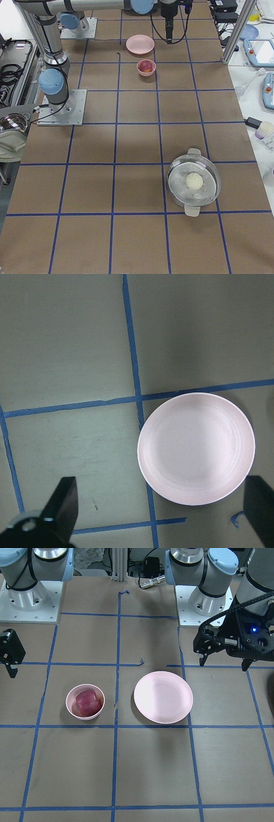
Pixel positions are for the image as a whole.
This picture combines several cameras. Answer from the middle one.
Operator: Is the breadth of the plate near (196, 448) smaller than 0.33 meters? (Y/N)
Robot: Y
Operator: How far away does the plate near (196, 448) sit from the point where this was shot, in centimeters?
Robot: 49.2 centimeters
